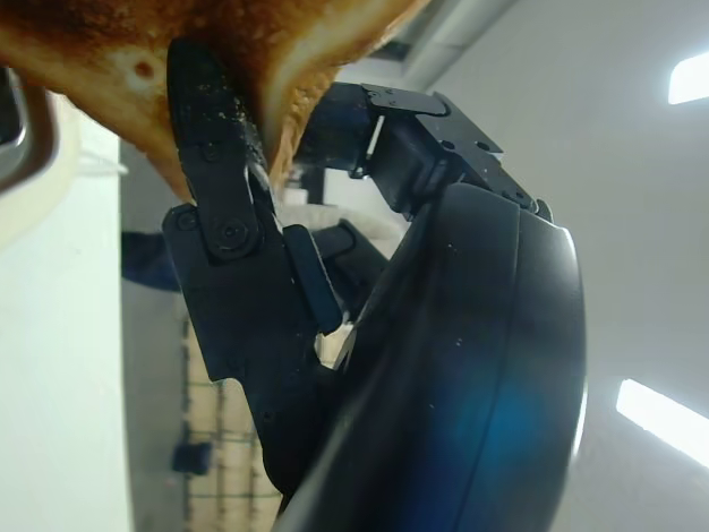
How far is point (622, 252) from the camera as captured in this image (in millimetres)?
2011

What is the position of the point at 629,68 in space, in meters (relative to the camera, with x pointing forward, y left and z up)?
(1.975, -1.594, 1.147)

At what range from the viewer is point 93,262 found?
40.7cm

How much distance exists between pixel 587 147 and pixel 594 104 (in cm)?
26.7

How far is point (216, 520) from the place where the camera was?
3091mm

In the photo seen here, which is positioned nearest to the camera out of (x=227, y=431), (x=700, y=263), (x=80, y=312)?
(x=80, y=312)

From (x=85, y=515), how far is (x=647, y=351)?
2.45 m

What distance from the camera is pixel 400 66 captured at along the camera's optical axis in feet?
12.72

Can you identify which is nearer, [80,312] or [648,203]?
[80,312]

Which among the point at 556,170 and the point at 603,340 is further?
the point at 556,170

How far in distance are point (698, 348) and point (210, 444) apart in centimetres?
346.1

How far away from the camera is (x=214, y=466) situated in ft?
9.99

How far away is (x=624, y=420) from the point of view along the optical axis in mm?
2057

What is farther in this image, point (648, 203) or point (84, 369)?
point (648, 203)

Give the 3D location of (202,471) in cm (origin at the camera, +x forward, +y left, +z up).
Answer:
(297.9, 135.2, -182.4)

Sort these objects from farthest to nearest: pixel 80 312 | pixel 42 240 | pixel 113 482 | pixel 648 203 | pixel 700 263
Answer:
pixel 648 203 → pixel 700 263 → pixel 113 482 → pixel 80 312 → pixel 42 240

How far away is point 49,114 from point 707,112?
2450 millimetres

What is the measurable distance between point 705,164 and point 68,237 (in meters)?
2.40

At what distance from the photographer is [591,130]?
218.5 centimetres

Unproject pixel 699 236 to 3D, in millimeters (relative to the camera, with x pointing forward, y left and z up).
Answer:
(1661, -1666, 145)

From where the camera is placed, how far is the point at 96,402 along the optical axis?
1.403 feet

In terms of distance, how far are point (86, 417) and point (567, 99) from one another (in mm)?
2952

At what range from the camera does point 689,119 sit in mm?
1691
